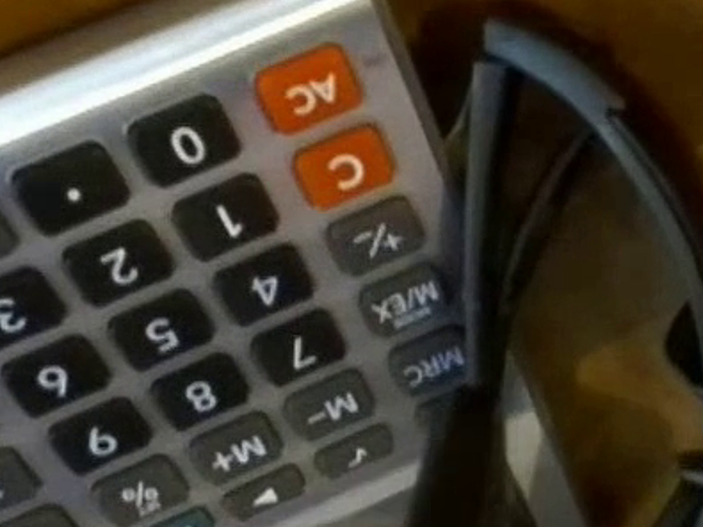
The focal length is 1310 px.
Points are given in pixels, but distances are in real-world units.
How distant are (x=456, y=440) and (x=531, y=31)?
0.237 feet

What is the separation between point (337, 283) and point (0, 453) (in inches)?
2.34

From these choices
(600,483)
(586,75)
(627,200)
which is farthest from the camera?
(600,483)

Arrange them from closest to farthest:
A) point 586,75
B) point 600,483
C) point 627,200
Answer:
point 586,75
point 627,200
point 600,483

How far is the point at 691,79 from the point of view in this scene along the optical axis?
0.194m

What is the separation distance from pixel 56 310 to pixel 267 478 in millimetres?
49

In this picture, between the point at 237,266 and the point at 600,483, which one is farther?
the point at 600,483

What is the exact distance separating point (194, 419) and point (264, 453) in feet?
0.046

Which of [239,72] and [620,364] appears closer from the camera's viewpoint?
[239,72]

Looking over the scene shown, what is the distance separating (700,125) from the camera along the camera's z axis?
19.8cm

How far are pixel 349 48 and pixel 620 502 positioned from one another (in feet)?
0.325

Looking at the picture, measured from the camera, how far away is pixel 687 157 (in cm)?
18.9

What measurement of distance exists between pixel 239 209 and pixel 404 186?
2.5cm

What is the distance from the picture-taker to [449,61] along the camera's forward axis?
20.4cm

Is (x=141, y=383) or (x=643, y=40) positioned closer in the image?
(x=643, y=40)

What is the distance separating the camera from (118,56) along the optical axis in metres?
0.191

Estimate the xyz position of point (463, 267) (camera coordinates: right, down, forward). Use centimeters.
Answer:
(1.8, 0.1, 21.3)

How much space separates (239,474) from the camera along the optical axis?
233mm

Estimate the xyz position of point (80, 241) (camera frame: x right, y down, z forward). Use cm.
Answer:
(-3.9, -0.3, 20.4)

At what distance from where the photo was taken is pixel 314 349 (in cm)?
22.2

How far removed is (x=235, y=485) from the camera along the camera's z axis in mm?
234

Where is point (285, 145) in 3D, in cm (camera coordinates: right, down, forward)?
(-0.9, -1.8, 20.1)

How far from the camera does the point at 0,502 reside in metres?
0.228
